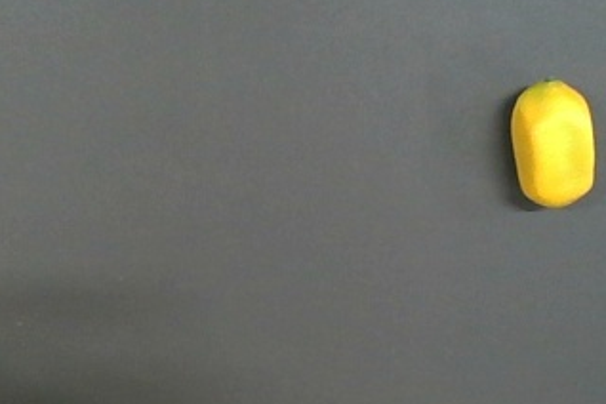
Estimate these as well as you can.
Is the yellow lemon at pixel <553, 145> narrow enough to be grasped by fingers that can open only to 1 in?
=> no
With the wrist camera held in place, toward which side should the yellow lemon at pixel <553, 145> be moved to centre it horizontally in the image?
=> left
